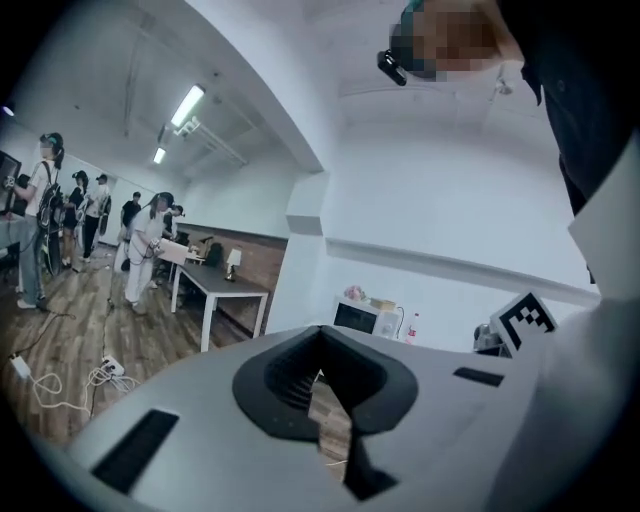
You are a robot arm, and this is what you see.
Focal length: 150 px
The distance from the camera to the spot at pixel (x=313, y=211) is 1.39 m.
From the camera's viewpoint, the closer of the spot at pixel (x=332, y=234) and the spot at pixel (x=274, y=244) is the spot at pixel (x=332, y=234).
The spot at pixel (x=281, y=145) lies at a distance from the spot at pixel (x=387, y=210) of about 2.24 m.
Between the spot at pixel (x=387, y=210) and the spot at pixel (x=281, y=145), the one that lies farther from the camera is the spot at pixel (x=281, y=145).
Of the pair the spot at pixel (x=257, y=197) and the spot at pixel (x=318, y=237), the one farther out is the spot at pixel (x=257, y=197).
